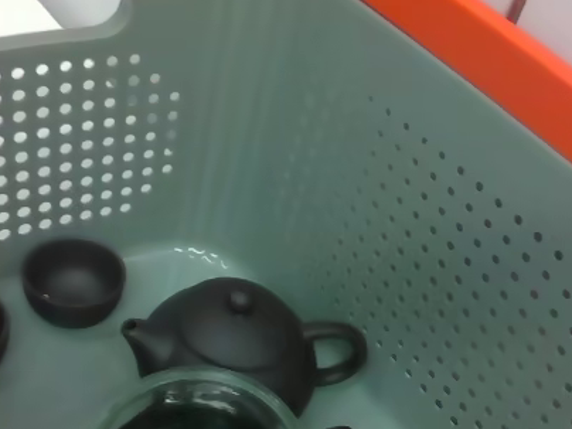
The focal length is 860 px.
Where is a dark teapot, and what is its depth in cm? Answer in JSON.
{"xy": [230, 324], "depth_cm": 37.5}
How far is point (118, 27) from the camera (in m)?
0.354
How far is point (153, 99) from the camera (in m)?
0.388
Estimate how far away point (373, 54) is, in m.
0.350
